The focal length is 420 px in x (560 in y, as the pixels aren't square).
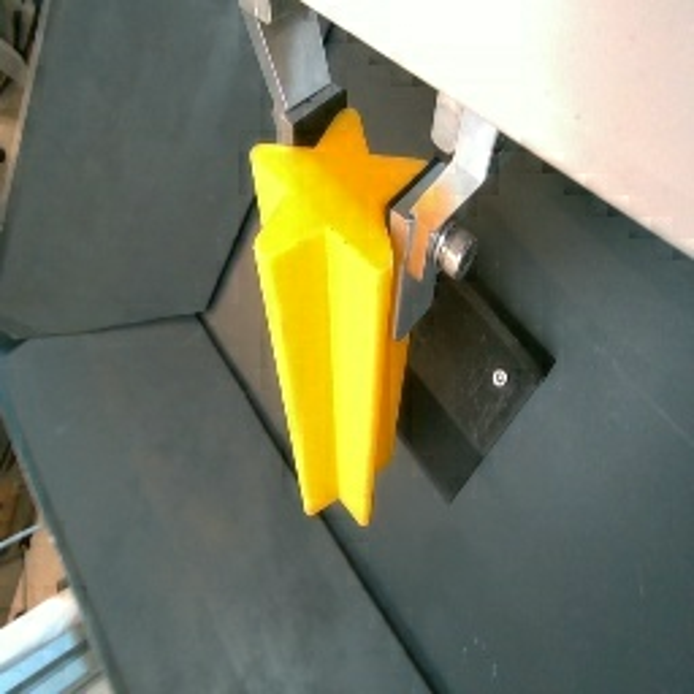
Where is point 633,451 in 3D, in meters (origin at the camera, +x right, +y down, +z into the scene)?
(0.200, 0.053, 0.285)

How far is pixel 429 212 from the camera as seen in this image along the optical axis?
4.30 inches

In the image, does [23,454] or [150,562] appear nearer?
[150,562]

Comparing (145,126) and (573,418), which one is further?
(145,126)

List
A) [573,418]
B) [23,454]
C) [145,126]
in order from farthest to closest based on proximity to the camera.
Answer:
[23,454] > [145,126] > [573,418]

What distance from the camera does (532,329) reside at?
31.3 cm

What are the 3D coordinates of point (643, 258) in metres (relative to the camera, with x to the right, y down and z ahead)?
(0.201, -0.043, 0.276)

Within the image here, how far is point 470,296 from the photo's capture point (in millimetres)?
281

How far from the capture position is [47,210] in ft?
1.392

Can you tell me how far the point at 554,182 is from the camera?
0.985 ft

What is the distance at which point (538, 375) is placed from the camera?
0.817ft

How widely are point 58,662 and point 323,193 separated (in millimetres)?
454

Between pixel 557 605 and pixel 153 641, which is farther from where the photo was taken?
pixel 153 641

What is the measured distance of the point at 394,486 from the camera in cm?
37.9

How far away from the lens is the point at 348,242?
0.115 m

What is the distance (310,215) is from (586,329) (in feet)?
0.831

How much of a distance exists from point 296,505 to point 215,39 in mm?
334

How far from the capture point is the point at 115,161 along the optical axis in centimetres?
41.1

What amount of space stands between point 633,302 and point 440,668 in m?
0.271

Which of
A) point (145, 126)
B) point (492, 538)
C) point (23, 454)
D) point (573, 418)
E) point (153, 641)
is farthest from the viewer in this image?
point (23, 454)

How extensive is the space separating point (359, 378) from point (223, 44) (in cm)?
33.3

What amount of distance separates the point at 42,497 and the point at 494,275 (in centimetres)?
45.1

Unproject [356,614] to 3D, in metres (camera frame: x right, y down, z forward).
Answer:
(0.016, 0.182, 0.382)
